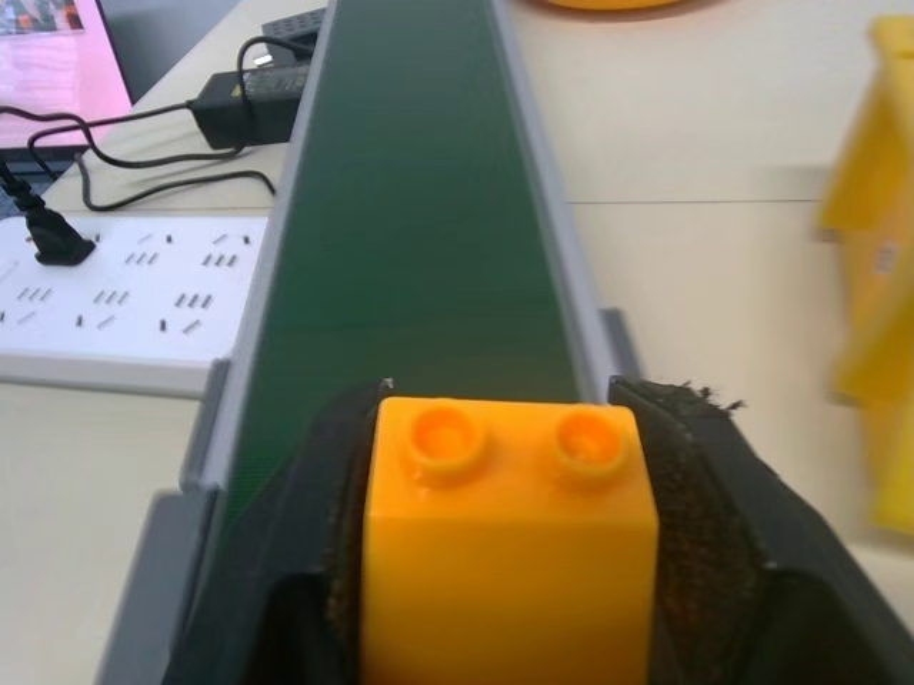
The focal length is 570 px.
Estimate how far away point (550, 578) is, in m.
0.064
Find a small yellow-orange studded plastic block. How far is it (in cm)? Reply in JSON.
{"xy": [509, 550], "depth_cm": 6.3}
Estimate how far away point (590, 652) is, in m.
0.066
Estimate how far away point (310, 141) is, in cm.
23.2
